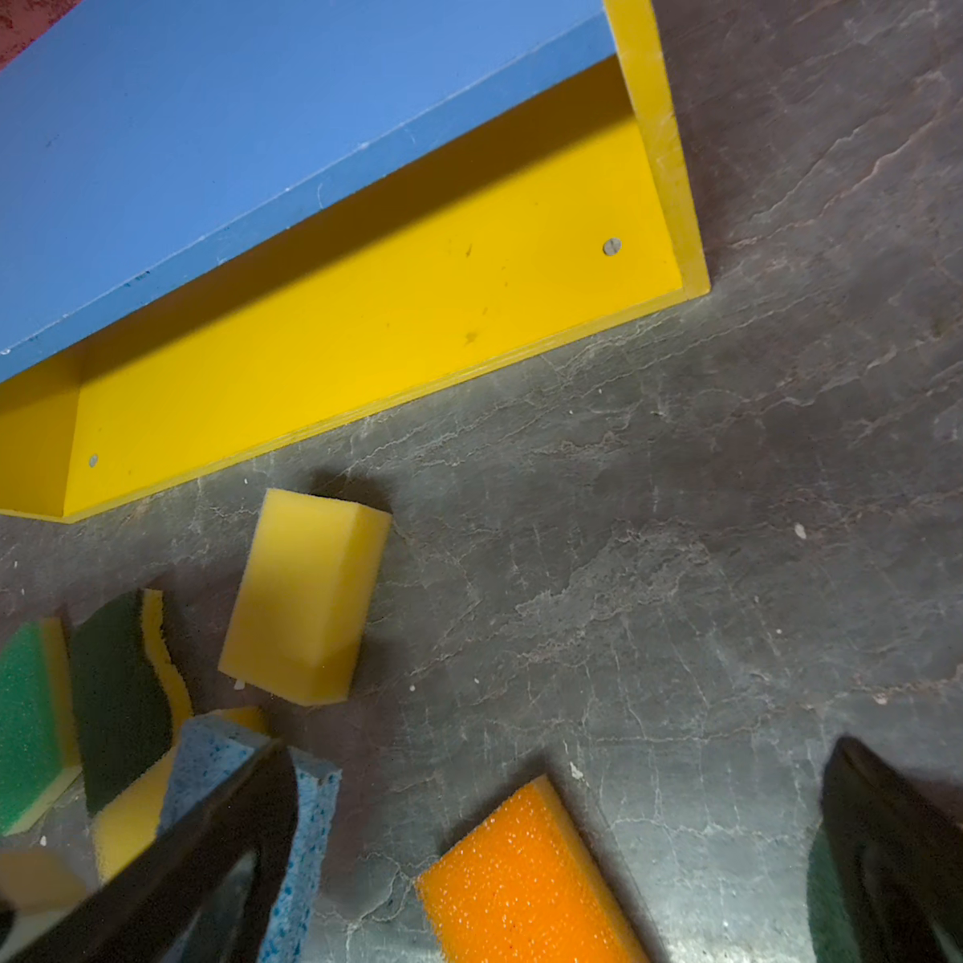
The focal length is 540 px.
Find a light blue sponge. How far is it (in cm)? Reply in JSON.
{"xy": [216, 747], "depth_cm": 22.5}
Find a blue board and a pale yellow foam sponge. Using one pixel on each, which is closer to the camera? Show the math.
Blue board: pixel (178, 125), depth ≈ 21.9 cm
Pale yellow foam sponge: pixel (317, 546), depth ≈ 29.1 cm
Compare the depths: 21.9 < 29.1
Closer: blue board
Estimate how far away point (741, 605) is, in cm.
23.2
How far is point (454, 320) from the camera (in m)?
0.313
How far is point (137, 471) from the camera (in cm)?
39.7
